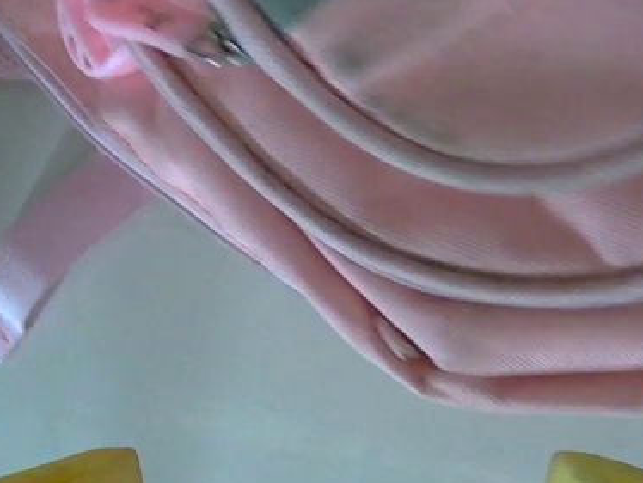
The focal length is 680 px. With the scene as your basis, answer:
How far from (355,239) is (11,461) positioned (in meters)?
0.195

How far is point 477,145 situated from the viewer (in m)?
0.116

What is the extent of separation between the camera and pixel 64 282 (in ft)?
0.808

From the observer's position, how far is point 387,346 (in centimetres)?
14.8

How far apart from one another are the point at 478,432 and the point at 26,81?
0.199 m

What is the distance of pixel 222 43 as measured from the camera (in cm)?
12.8

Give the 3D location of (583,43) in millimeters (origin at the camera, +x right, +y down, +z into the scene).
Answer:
(42, -32, 107)

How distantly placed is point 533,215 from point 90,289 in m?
0.173

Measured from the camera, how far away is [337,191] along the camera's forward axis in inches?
5.36

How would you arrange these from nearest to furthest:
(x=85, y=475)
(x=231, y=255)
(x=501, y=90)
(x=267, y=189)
(x=85, y=475) → (x=501, y=90) → (x=267, y=189) → (x=231, y=255)

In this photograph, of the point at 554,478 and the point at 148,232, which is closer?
the point at 554,478

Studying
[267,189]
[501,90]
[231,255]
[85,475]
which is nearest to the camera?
[85,475]

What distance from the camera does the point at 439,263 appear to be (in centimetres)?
13.4

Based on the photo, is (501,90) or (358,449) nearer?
(501,90)

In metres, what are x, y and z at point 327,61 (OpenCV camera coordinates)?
(0.001, -0.030, 0.113)

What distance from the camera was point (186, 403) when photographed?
0.246m

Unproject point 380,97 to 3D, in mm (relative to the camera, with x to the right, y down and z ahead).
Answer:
(10, -24, 115)

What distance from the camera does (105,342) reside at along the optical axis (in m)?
0.247

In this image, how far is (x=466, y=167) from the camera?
0.117 m

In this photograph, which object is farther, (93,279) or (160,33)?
(93,279)

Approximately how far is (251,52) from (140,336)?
15.4 centimetres

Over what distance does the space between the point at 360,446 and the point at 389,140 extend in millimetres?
151

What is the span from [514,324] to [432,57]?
0.188 feet
